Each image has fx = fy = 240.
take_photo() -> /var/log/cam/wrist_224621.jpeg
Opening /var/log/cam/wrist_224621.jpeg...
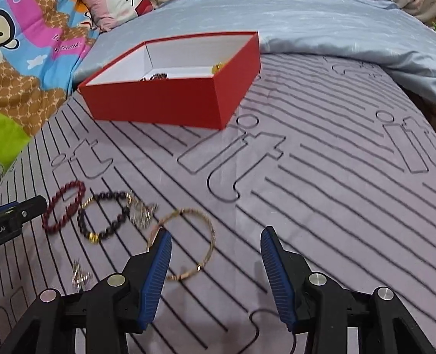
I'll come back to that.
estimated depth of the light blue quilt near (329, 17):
48.4 centimetres
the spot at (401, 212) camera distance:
15.7 centimetres
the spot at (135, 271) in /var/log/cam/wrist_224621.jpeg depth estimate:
8.4 centimetres
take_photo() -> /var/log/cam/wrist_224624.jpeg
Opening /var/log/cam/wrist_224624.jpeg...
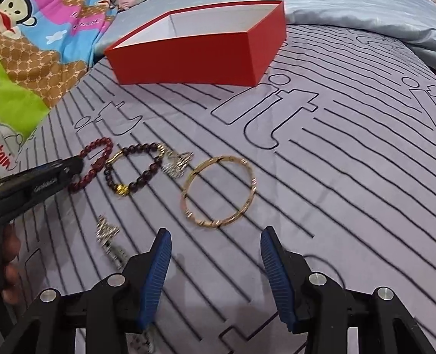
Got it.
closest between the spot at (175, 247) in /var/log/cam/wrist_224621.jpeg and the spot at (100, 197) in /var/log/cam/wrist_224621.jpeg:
the spot at (175, 247) in /var/log/cam/wrist_224621.jpeg
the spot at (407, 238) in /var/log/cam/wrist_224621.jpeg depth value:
14.2 centimetres
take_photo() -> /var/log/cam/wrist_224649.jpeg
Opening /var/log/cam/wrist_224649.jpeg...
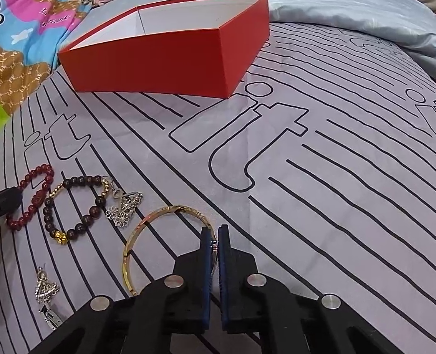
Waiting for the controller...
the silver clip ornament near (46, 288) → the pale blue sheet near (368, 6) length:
65.9 centimetres
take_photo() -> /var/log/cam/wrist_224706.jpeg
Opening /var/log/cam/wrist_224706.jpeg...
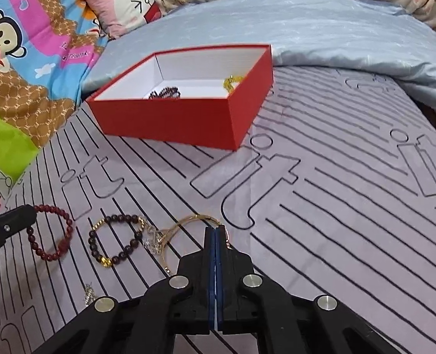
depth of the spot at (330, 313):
5.9 centimetres
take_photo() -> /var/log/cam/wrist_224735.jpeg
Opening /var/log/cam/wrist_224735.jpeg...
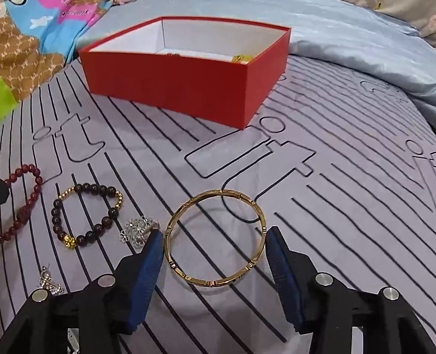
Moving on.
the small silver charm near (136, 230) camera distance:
15.2 centimetres
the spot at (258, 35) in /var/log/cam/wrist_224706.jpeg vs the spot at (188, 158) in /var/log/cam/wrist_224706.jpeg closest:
the spot at (188, 158) in /var/log/cam/wrist_224706.jpeg
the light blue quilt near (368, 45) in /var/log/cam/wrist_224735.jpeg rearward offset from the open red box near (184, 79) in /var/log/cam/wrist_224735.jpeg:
17.5 centimetres
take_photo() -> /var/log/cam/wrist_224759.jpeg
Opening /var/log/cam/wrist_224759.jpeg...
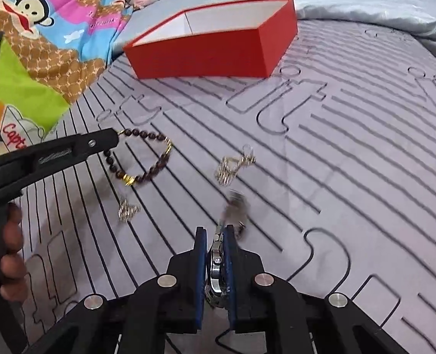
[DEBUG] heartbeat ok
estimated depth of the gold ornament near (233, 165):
19.6 centimetres
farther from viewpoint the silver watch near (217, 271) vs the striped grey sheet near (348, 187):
the striped grey sheet
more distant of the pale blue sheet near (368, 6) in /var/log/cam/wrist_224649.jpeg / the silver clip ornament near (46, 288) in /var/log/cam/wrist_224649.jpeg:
the pale blue sheet
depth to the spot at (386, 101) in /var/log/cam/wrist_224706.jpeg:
27.8 centimetres
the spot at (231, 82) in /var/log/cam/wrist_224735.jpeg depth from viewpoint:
18.7 centimetres
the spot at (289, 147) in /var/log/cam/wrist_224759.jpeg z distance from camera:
19.1 centimetres
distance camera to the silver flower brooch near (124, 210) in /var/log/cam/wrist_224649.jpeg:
14.8 centimetres
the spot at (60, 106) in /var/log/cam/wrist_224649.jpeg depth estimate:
25.8 centimetres
